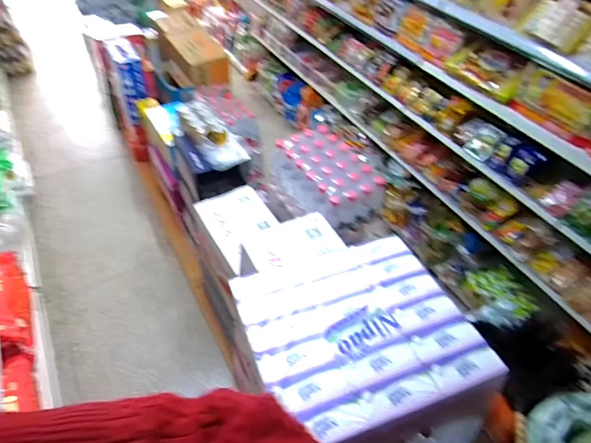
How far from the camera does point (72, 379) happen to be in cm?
154.2

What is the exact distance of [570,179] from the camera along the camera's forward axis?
6.763 feet

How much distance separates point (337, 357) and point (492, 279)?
5.446 feet

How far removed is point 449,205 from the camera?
7.126 feet

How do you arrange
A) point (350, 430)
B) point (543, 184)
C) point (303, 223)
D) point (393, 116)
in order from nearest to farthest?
point (350, 430), point (303, 223), point (543, 184), point (393, 116)

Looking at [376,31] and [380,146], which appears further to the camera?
[380,146]

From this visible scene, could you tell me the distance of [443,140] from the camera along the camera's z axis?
2.164 metres

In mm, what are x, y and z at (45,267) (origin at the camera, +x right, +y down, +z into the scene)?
(-1366, 252, 1880)

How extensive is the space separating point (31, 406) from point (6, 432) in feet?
4.758

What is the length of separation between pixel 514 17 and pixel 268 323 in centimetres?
183.1

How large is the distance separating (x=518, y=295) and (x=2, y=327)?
232.9 cm

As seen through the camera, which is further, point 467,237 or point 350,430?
point 467,237

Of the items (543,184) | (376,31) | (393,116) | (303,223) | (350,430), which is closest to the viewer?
(350,430)

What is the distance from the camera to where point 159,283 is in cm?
196.1

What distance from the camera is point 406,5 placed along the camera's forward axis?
2.152 metres

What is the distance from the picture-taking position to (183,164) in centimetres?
163.6

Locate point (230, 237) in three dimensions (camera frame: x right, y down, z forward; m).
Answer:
(-0.250, 0.061, 1.378)

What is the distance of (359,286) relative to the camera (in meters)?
0.812

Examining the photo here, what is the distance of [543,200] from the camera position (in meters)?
1.794

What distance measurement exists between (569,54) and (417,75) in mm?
714

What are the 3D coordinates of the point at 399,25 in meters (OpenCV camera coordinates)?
(0.602, -1.149, 2.194)

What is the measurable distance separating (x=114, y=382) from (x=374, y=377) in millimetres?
1275

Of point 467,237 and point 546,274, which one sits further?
point 467,237
